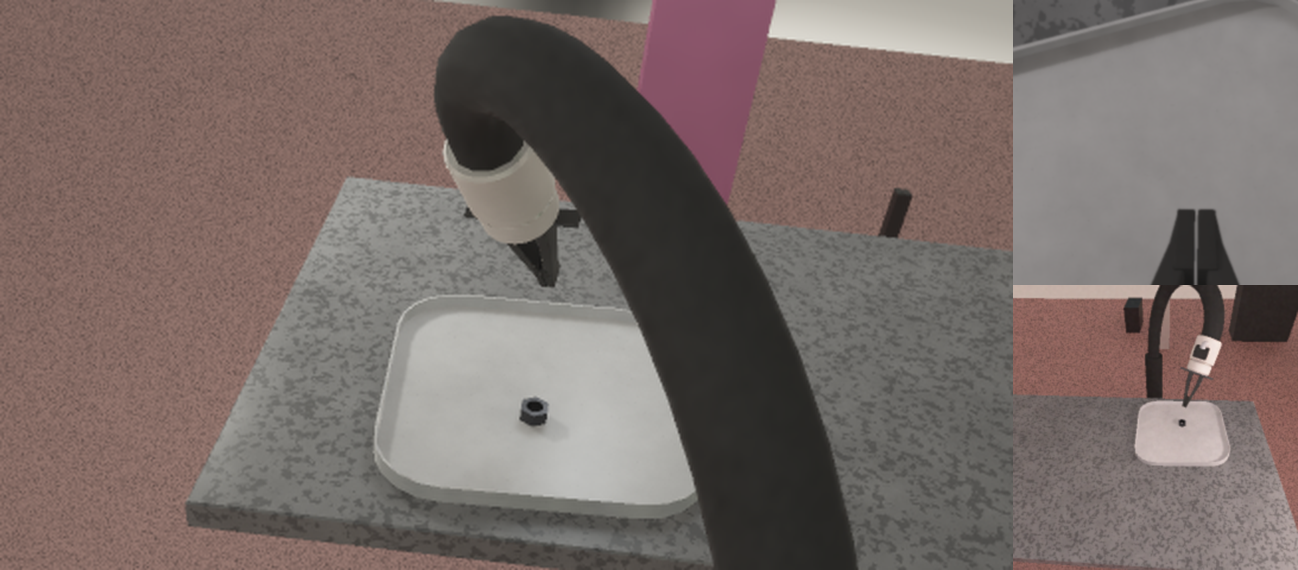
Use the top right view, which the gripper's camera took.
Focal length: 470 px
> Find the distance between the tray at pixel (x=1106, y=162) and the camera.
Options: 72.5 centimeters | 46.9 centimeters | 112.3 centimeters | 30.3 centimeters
30.3 centimeters
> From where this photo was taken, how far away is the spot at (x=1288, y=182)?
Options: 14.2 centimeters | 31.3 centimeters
31.3 centimeters
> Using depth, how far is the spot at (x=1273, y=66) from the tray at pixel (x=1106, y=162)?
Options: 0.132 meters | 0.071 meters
0.132 meters
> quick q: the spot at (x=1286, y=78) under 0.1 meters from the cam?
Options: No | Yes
No
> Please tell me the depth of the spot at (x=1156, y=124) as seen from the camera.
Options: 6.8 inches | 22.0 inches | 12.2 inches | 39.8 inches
12.2 inches
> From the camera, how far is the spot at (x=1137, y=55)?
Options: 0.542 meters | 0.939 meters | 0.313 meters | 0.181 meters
0.313 meters
